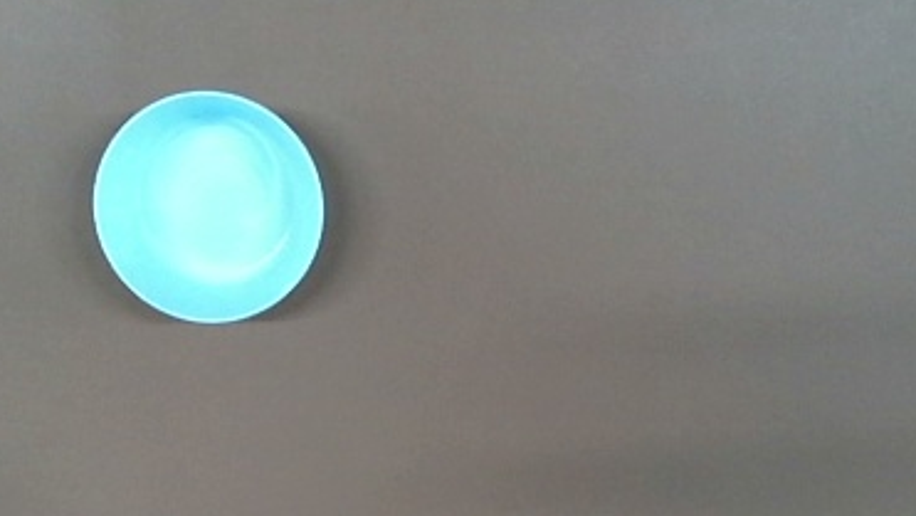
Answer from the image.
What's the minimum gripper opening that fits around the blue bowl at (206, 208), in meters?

0.125 m.

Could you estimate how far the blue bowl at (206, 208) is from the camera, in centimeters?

54.0 cm.

